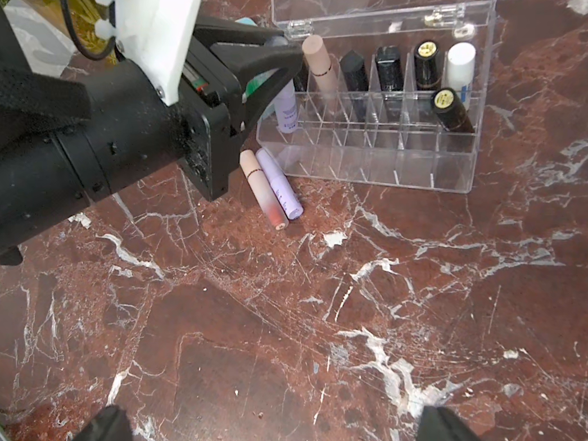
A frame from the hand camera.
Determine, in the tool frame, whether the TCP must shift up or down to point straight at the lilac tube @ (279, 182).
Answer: down
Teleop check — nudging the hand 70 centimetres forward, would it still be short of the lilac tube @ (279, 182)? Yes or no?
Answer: no
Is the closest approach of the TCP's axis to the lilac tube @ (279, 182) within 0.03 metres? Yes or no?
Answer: no
